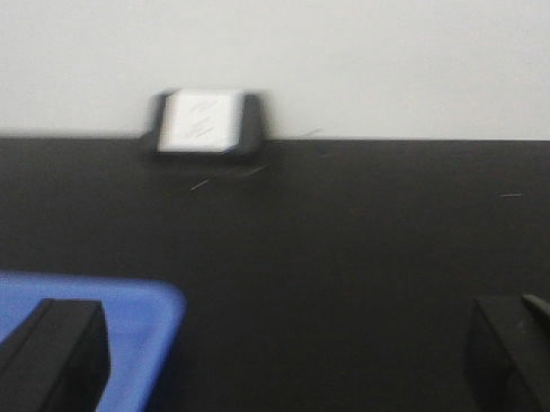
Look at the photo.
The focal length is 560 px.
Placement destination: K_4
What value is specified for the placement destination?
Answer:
The specified placement destination is K_4.
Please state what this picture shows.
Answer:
The picture shows a dark, flat surface with part of a blue object at the lower left, a black object with a pale panel at the far edge, and dark gripper fingers at the lower sides.
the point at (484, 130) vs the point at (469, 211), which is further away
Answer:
the point at (484, 130)
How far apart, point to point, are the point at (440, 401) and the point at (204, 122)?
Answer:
44.5 cm
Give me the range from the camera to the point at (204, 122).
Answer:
70.4 cm
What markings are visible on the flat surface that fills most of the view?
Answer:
A few faint, light streaks
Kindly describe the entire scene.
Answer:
A dark surface extends to a straight far edge, beyond which there is a plain, pale background. A blurred black object with a pale panel stands at that edge, left of centre, and a blue object with a rounded corner is partly visible at the lower left. Dark gripper fingers appear at the lower left and lower right of the view.
